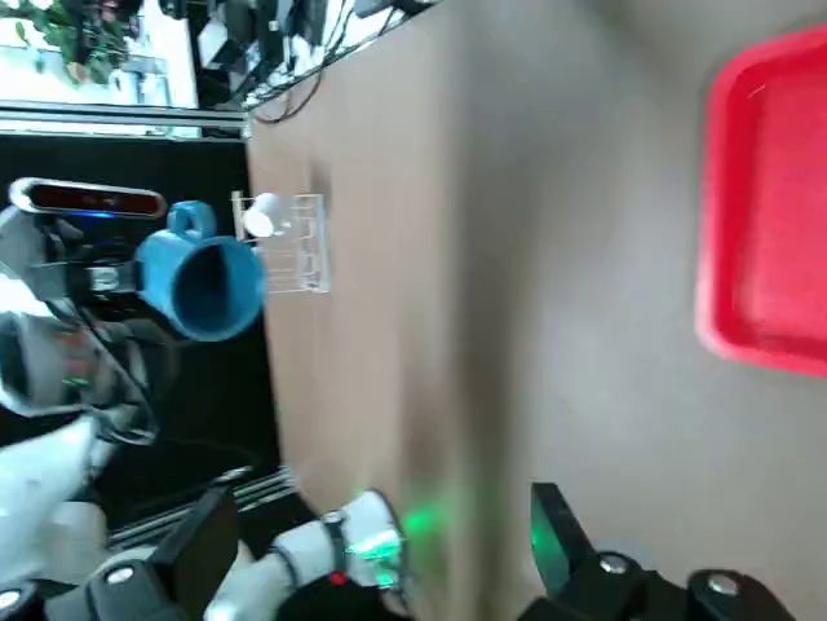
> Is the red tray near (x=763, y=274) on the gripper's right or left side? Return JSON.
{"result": "right"}
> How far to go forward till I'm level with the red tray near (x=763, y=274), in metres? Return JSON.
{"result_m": 0.299}
